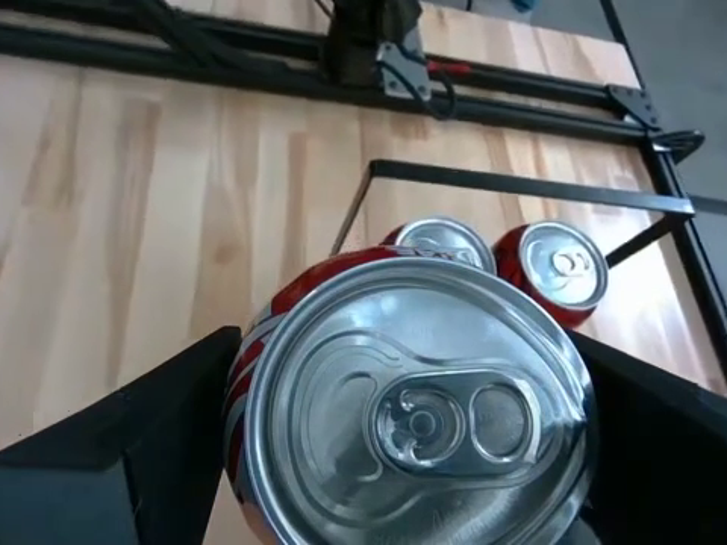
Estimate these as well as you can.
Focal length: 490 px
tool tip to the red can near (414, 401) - 24mm
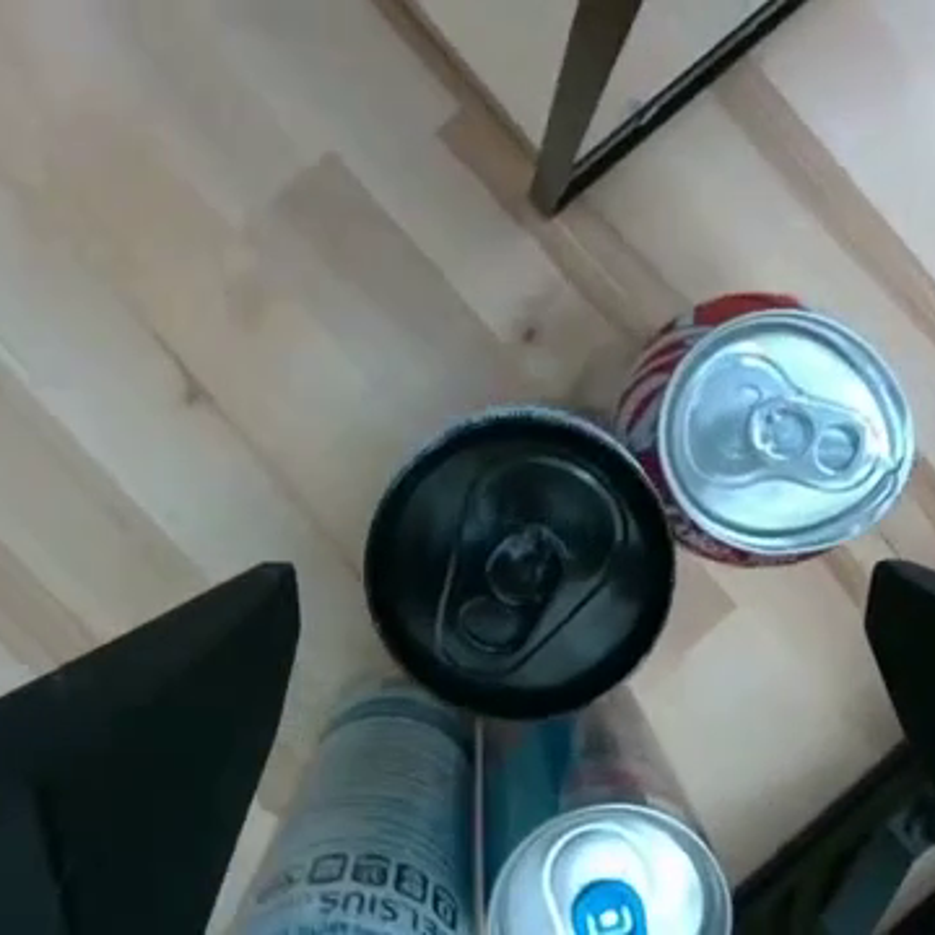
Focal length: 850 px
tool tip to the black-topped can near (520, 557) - 39mm
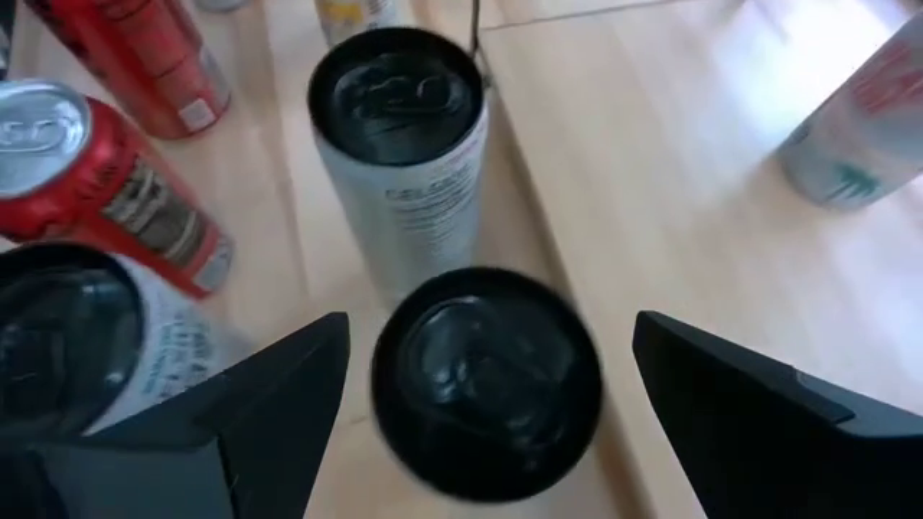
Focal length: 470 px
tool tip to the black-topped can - 10mm
